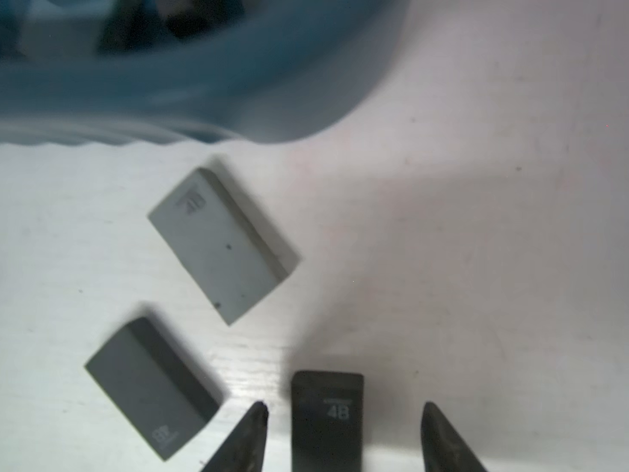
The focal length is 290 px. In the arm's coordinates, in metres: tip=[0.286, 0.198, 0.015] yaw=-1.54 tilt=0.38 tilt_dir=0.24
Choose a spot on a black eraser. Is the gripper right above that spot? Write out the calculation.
Black eraser: pixel (326, 394)
Where the gripper would land: (341, 416)
Offset right in the image ≈ -0.005 m
Offset up in the image ≈ 0.007 m
Image right, in the arm's axes = (cos(yaw), sin(yaw)) = (cos(-1.54), sin(-1.54)) = (0.031, -1.000)
Image up, in the arm's axes = (-sin(yaw), cos(yaw)) = (1.000, 0.031)
Move = offset right · image right + offset up · image up = -0.005 · (0.031, -1.000) + 0.007 · (1.000, 0.031) = (0.007, 0.005) m
Goal = tip + move = (0.286, 0.198) + (0.007, 0.005) = (0.293, 0.203) m
Distance to move = √(0.007² + 0.005²) = 0.009 m
Lined up (within 0.02 m)? 0.009 < 0.02, so yes
